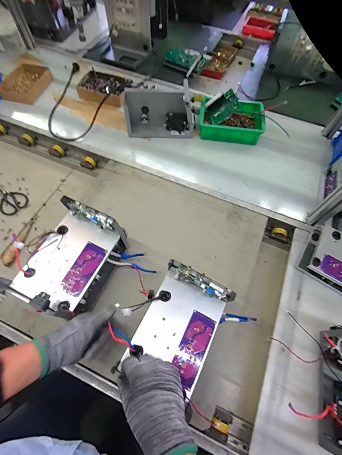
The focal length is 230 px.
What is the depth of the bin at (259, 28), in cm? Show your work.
Endpoints: (244, 23), (275, 31)
Actual size ≈ 18.1 cm
Apparent size = √((275 - 244)² + (31 - 23)²) = 32 px
Distance from the camera = focal length × actual size / apparent size = 230 × 18.1 / 32 = 130.1 cm
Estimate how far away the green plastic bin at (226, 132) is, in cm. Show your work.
Endpoints: (198, 117), (265, 124)
Actual size ≈ 27.0 cm
Apparent size = √((265 - 198)² + (124 - 117)²) = 67 px
Distance from the camera = focal length × actual size / apparent size = 230 × 27.0 / 67 = 92.7 cm
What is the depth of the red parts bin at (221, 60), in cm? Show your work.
Endpoints: (229, 46), (209, 77)
Actual size ≈ 20.6 cm
Apparent size = √((229 - 209)² + (77 - 46)²) = 37 px
Distance from the camera = focal length × actual size / apparent size = 230 × 20.6 / 37 = 128.1 cm
